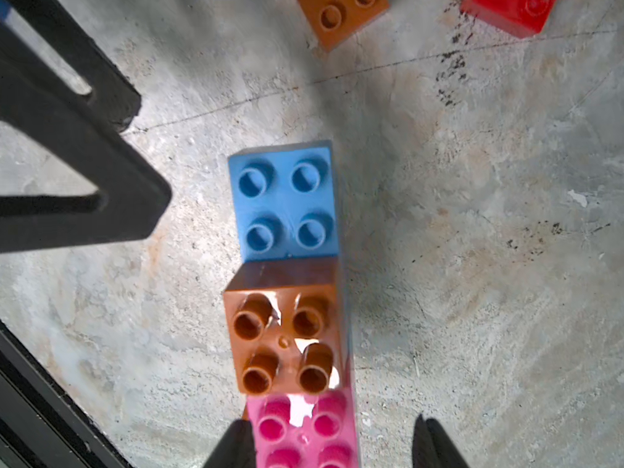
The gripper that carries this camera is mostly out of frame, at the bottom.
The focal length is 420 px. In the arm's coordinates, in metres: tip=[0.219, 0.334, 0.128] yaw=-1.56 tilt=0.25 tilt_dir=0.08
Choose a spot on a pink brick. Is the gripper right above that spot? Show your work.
Pink brick: at (301, 449)
Going straight down, the gripper lands at: (325, 386)
Gap right in the picture ≈ -0.006 m
Gap up in the picture ≈ -0.023 m
Picture right, in the arm's axes = (cos(yaw), sin(yaw)) = (cos(-1.56), sin(-1.56)) = (0.011, -1.000)
Picture up, in the arm's axes = (-sin(yaw), cos(yaw)) = (1.000, 0.011)
Move = gap right × picture right + gap up × picture up = -0.006 × (0.011, -1.000) + (-0.023) × (1.000, 0.011) = (-0.023, 0.006) m
Target = tip + move = (0.219, 0.334) + (-0.023, 0.006) = (0.196, 0.340) m
Distance to move = √((-0.023)² + 0.006²) = 0.024 m
Lined up (within 0.02 m)? 0.024 ≥ 0.02, so no
